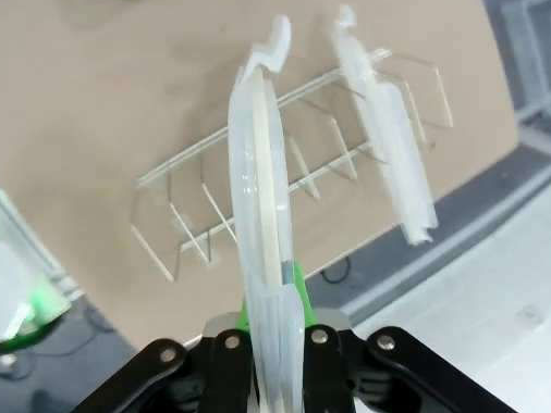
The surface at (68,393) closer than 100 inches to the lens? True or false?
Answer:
True
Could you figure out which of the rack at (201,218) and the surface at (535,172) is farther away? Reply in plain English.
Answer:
Checking the rack at (201,218) against the surface at (535,172), the farther from the camera turns out to be the surface at (535,172).
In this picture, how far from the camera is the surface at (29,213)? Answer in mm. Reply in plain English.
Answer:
In camera coordinates, the surface at (29,213) has a depth of 388 millimeters.
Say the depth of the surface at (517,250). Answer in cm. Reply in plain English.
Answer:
The estimated depth of the surface at (517,250) from the camera is 151.7 centimeters.
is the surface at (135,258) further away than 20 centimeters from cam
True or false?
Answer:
True
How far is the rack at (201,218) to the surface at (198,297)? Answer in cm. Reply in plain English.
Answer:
Straight-line distance, the rack at (201,218) to the surface at (198,297): 9.9 centimeters.
